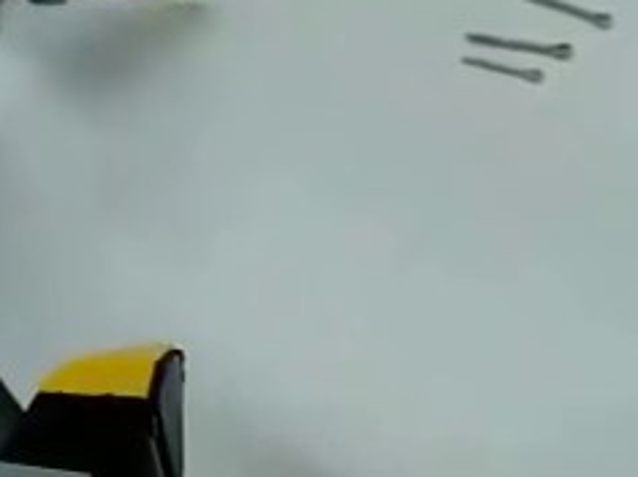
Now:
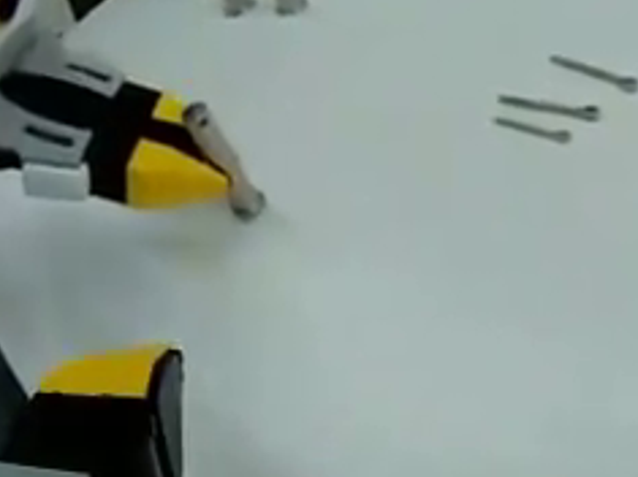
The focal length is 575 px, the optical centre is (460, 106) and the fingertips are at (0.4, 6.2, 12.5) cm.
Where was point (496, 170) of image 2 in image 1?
[466, 113]
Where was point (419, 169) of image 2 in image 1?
[386, 113]
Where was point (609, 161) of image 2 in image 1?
[581, 102]
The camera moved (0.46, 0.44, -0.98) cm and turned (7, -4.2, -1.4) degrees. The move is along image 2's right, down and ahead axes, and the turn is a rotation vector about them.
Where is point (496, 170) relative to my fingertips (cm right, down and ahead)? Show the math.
Same point in image 1: (466, 113)
Lens distortion: too large to triangulate
Depth ~ 25.9 cm
Right of the camera = (x - centre x) * depth / focal length = (496 - 460) * 25.9 / 575 = 1.6 cm
Down from the camera = (y - centre y) * depth / focal length = (170 - 106) * 25.9 / 575 = 2.9 cm
Offset = (right, down, depth) - fingertips = (1.6, 2.9, 25.9) - (0.4, 6.2, 12.5) = (1.2, -3.3, 13.4) cm
If I closed now, would that point be between the fingertips? no
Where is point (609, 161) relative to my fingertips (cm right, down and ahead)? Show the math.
Same point in image 1: (581, 102)
Lens distortion: too large to triangulate
Depth ~ 25.0 cm
Right of the camera = (x - centre x) * depth / focal length = (609 - 460) * 25.0 / 575 = 6.5 cm
Down from the camera = (y - centre y) * depth / focal length = (161 - 106) * 25.0 / 575 = 2.4 cm
Offset = (right, down, depth) - fingertips = (6.5, 2.4, 25.0) - (0.4, 6.2, 12.5) = (6.1, -3.8, 12.5) cm
If I closed now, would that point be between the fingertips? no
